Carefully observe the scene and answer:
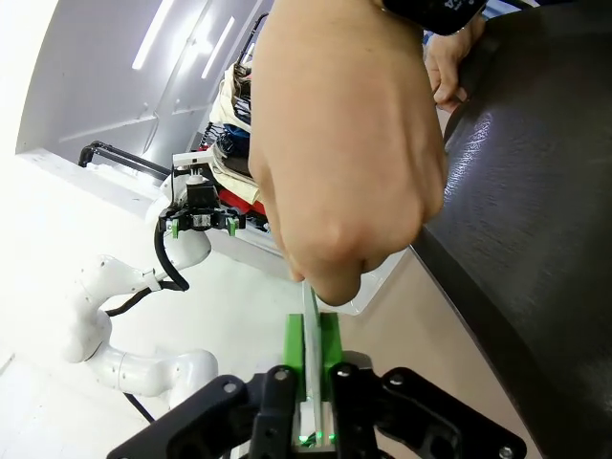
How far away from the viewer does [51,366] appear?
218.7 cm

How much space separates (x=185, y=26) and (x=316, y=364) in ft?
13.249

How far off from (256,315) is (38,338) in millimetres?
1876

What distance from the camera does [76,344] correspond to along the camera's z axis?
66.6 centimetres

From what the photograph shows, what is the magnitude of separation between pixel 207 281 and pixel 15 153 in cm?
147.2

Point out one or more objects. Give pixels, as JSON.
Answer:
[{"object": "thin board", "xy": [311, 304]}]

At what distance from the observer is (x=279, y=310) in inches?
76.09

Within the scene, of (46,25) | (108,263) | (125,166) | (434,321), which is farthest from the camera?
(125,166)

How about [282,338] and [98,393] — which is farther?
[98,393]

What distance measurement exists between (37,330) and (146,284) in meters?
2.205

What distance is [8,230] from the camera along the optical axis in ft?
5.539

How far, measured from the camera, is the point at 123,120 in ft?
9.648

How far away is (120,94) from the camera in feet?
8.479

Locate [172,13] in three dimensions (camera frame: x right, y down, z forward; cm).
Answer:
(-130.1, -216.8, 266.4)

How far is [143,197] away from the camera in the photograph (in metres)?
1.895

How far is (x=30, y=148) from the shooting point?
163.4cm

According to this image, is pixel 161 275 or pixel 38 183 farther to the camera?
pixel 38 183

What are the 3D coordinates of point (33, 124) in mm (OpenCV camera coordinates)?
(-1691, -699, 1569)
